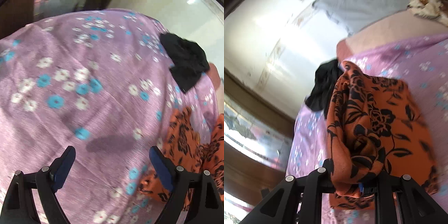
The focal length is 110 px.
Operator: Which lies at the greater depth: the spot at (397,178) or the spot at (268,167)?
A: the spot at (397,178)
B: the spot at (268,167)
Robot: B
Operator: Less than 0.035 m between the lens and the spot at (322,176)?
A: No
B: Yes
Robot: A
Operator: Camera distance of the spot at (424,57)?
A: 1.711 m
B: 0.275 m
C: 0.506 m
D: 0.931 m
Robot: B
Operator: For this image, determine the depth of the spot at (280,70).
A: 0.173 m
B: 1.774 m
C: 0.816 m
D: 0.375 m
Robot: C
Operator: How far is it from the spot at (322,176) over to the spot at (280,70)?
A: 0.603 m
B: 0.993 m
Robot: B
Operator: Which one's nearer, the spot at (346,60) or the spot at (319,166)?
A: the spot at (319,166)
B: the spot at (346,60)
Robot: A
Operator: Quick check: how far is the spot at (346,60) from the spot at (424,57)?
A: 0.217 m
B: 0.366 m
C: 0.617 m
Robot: B
